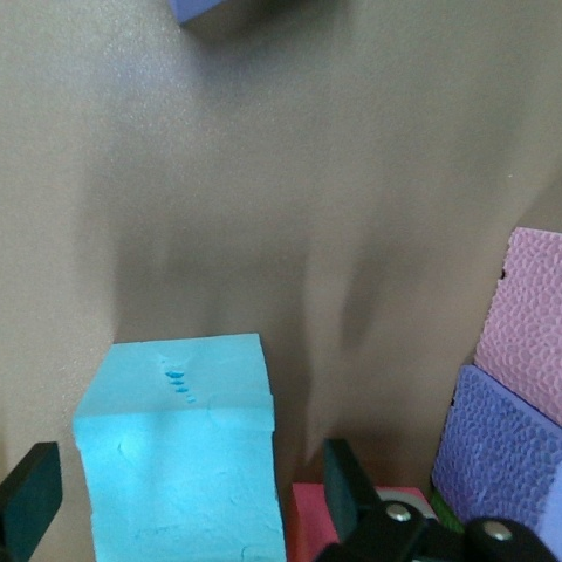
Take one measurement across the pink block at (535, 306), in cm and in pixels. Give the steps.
True span ≈ 6.4 cm
Endpoints: (535, 230), (535, 405)
Apparent span = 405 - 230 = 175 px
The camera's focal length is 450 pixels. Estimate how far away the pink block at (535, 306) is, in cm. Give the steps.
Depth = focal length × true span / apparent span = 450 × 6.4 / 175 = 16.5 cm
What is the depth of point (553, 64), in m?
0.165
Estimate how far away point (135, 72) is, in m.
0.163
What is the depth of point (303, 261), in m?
0.181
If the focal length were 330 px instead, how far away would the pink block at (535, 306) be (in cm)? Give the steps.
Depth = focal length × true span / apparent span = 330 × 6.4 / 175 = 12.1 cm
